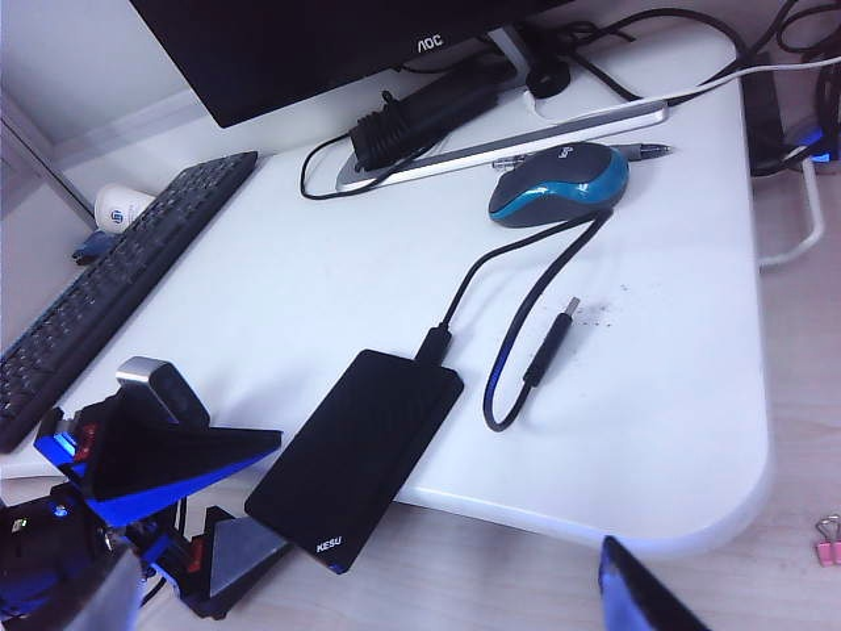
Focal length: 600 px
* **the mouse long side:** 9 centimetres
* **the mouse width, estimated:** 5 centimetres
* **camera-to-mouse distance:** 38 centimetres
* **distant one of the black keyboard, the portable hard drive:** The black keyboard
